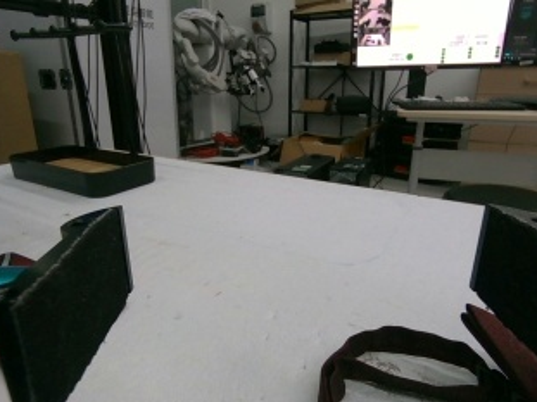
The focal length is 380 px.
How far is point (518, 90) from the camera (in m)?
2.06
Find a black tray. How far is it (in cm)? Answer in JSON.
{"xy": [94, 173], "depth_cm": 41.9}
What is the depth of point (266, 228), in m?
0.34
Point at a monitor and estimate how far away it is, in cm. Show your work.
Position in the image: (411, 33)
Endpoints: (353, 34), (503, 34)
Apparent size = 503 - 353 = 150 px
Actual size ≈ 58.2 cm
Distance = focal length × actual size / apparent size = 380 × 58.2 / 150 = 147.4 cm
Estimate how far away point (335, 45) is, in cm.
302.0
